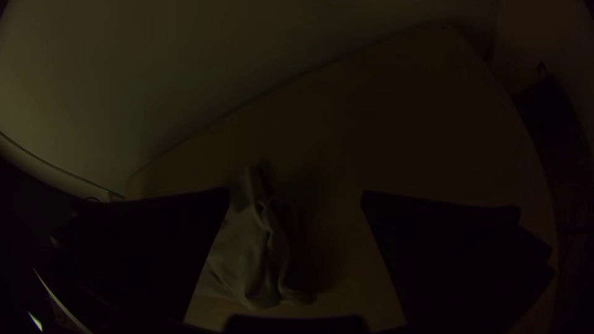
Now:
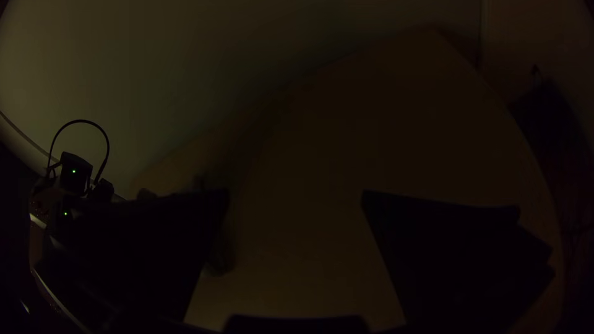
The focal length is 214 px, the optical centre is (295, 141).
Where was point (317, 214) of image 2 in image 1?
[330, 237]
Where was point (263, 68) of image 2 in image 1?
[262, 63]
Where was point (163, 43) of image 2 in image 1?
[146, 42]
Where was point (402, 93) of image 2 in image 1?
[422, 102]
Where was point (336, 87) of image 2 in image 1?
[348, 89]
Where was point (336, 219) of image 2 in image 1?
[349, 243]
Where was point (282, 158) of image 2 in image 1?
[289, 171]
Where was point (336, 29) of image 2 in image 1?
[347, 21]
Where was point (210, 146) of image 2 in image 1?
[206, 149]
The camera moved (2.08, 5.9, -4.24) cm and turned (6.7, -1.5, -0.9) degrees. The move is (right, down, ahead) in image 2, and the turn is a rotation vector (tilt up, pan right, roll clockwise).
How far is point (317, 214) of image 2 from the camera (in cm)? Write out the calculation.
Match in image 1: (330, 237)
Lens distortion: too large to triangulate
Depth ≈ 29.7 cm
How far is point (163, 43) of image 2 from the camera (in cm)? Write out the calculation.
Match in image 1: (146, 42)
Lens distortion: too large to triangulate
Depth ≈ 35.4 cm
